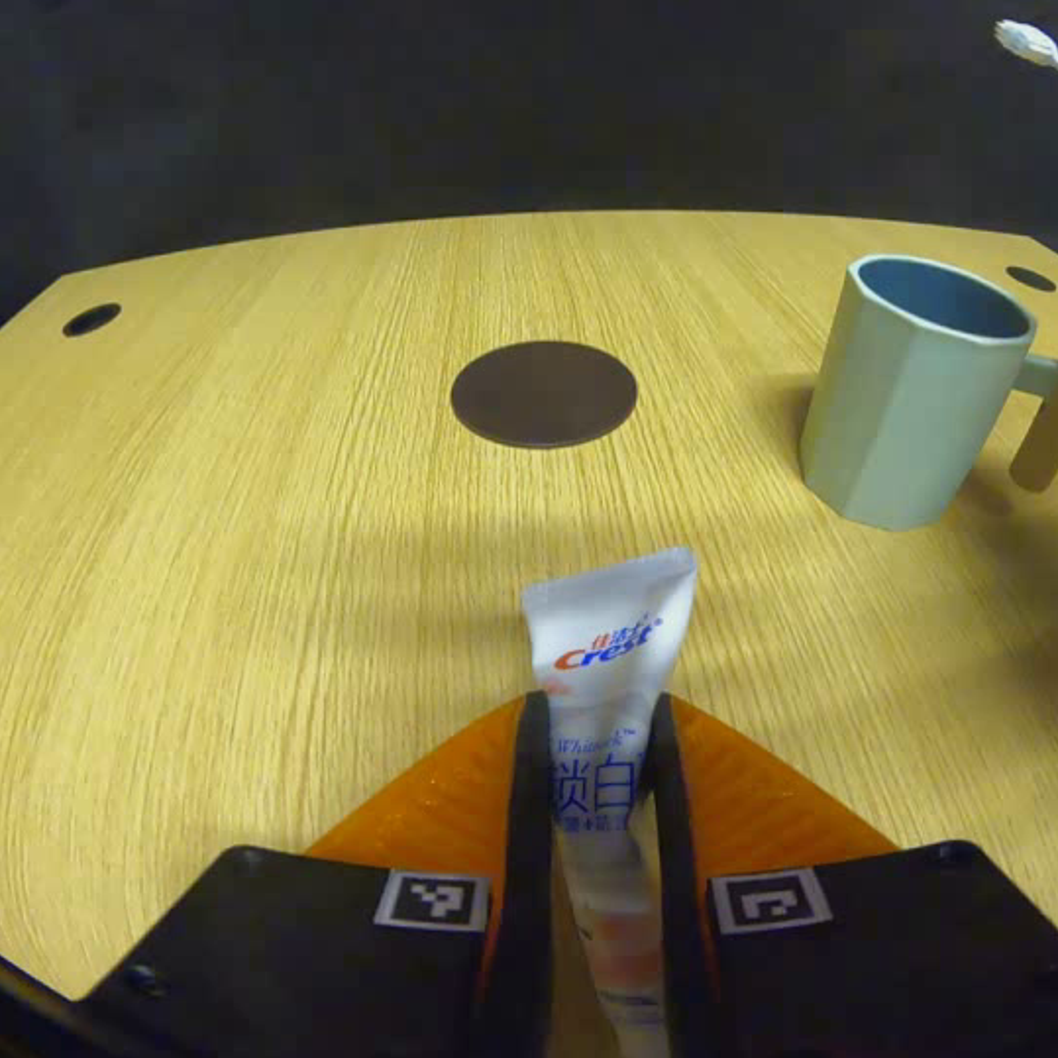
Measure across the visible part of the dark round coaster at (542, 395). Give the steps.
True span ≈ 9.3 cm
Edges: (450, 394), (636, 394)
Apparent span = 636 - 450 = 186 px
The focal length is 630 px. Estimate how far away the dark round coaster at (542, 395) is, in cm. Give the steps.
Distance = focal length · true span / apparent span = 630 · 9.3 / 186 = 31.5 cm
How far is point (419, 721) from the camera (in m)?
0.177
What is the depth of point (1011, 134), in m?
0.413
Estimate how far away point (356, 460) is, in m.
0.273
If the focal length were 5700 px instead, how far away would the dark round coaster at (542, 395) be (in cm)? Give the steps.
Distance = focal length · true span / apparent span = 5700 · 9.3 / 186 = 285.0 cm
